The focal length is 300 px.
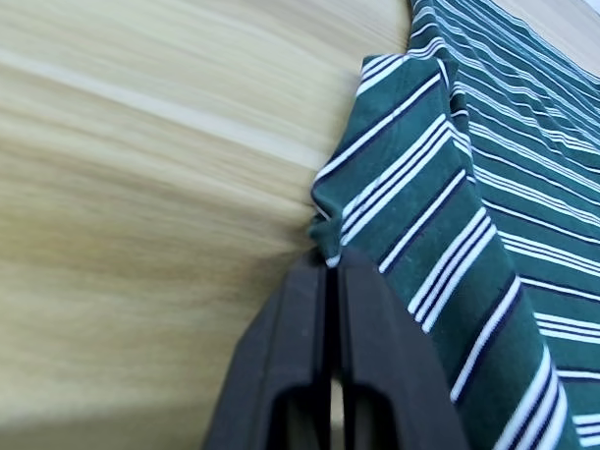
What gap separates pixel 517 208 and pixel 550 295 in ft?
0.146

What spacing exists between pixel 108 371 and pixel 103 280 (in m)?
0.025

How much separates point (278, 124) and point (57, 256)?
0.297ft

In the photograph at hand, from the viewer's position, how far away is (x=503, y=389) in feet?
0.286

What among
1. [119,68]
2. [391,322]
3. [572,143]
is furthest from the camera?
[572,143]

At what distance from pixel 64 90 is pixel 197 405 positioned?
0.357 feet

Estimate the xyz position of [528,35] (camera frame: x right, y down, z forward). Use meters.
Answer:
(0.222, -0.183, 0.290)

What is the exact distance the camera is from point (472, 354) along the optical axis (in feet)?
0.301

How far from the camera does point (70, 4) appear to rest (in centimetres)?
11.6

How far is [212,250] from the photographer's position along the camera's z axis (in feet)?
0.323

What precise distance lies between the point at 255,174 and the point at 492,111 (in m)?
0.159

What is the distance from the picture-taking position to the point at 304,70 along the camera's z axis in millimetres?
152

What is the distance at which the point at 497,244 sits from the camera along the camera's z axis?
0.116 metres

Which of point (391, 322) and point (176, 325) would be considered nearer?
point (391, 322)

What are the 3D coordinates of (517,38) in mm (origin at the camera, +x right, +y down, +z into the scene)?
(197, -168, 271)

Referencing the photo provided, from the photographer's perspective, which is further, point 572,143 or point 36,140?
point 572,143

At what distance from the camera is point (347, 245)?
101mm

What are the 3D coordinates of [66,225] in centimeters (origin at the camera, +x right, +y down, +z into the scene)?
(-6.7, 0.0, 8.7)

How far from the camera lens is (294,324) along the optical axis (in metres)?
0.063

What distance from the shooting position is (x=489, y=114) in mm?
180

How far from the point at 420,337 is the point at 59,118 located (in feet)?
0.402

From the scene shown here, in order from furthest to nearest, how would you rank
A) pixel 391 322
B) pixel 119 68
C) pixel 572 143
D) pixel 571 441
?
1. pixel 572 143
2. pixel 119 68
3. pixel 571 441
4. pixel 391 322
